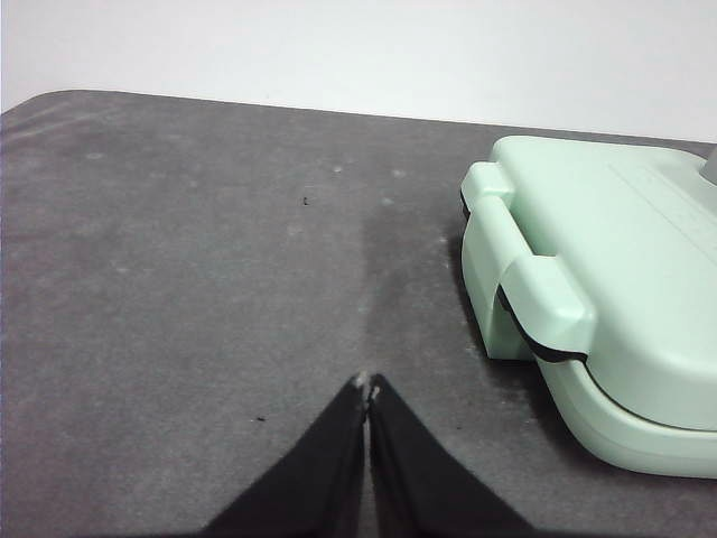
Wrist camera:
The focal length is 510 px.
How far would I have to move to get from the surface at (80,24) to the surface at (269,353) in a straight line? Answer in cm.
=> 55.1 cm
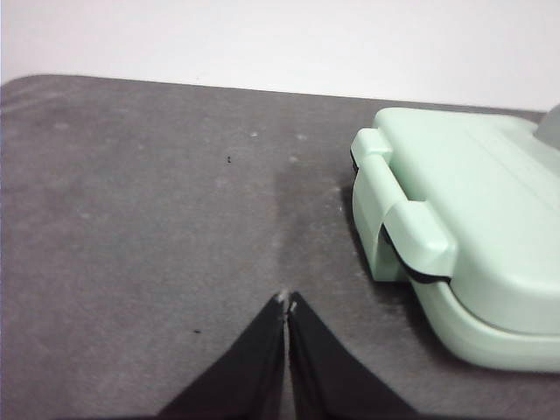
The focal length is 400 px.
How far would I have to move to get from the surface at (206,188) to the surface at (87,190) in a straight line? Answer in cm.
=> 10.6 cm
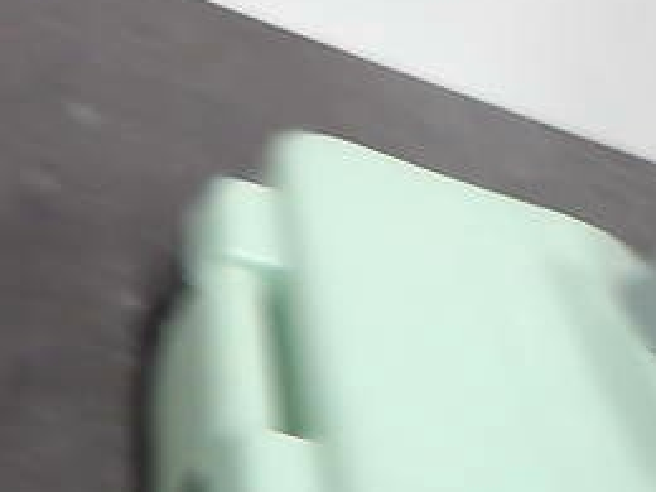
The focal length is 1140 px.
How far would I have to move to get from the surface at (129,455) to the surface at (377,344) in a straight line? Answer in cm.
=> 10.1 cm
